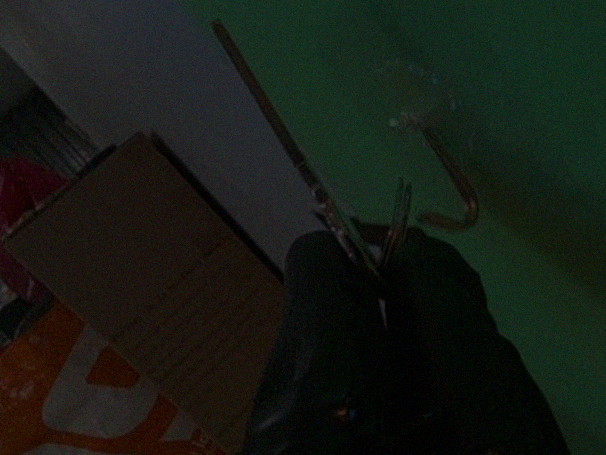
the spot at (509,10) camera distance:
8.0 cm.
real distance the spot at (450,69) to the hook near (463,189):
2.9 cm.
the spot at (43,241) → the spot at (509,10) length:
54.9 cm.
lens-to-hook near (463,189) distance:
11.9 cm.
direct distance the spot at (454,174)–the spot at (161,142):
49.8 cm.
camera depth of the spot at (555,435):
6.3 cm.
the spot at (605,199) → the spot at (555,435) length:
4.6 cm.
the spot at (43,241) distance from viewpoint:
54.8 cm.
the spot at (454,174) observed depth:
11.7 cm.
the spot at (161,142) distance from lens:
57.5 cm.
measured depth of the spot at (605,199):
9.0 cm.
